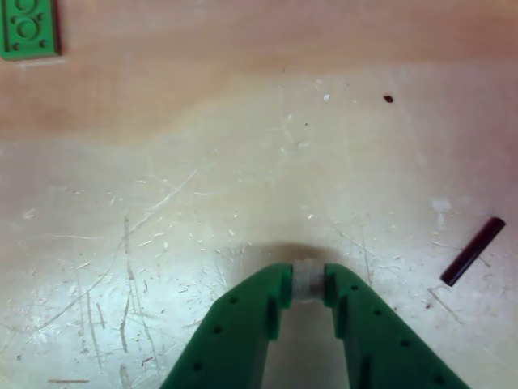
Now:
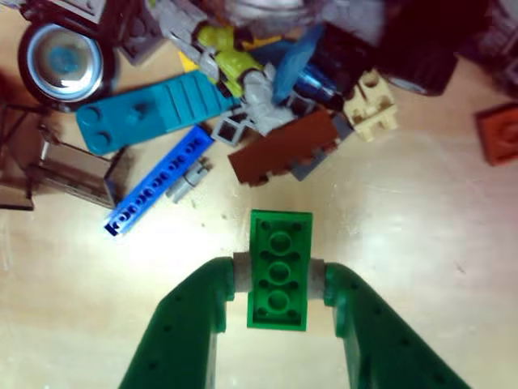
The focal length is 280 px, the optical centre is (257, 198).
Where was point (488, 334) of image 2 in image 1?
[417, 232]
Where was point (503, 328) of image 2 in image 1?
[435, 222]
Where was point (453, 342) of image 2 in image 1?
[374, 248]
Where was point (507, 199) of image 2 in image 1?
[390, 60]
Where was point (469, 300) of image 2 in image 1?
[379, 189]
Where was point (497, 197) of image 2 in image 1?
[377, 59]
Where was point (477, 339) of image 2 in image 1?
[404, 241]
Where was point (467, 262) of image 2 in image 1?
[363, 142]
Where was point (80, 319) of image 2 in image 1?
out of view
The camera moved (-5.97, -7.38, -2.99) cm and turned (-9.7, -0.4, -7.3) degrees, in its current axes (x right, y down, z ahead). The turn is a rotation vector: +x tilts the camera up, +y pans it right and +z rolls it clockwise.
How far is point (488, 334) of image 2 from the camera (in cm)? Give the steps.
In image 1: (417, 232)
Lens distortion: small
With the camera's turn undone = (417, 232) rotated by (9.7, 0.4, 7.3) degrees = (415, 205)
Shift in y = 205 - 334 = -129 px
Pixels from centre = 205 - 198 = 7 px
Depth = (focal length · move down - pixels from centre · move ahead) / shift = (280 · (-7.38) - 7 · (-2.99)) / (-129) = (-2066.4 - (-20.93)) / (-129) = -2045.47 / (-129) = 15.9 cm
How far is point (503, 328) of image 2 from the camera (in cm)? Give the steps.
In image 1: (435, 222)
Lens distortion: small
With the camera's turn undone = (435, 222) rotated by (9.7, 0.4, 7.3) degrees = (435, 197)
Shift in y = 197 - 328 = -131 px
Pixels from centre = 197 - 198 = -1 px
Depth = (focal length · move down - pixels from centre · move ahead) / shift = (280 · (-7.38) - (-1) · (-2.99)) / (-131) = (-2066.4 - 2.99) / (-131) = -2069.39 / (-131) = 15.8 cm
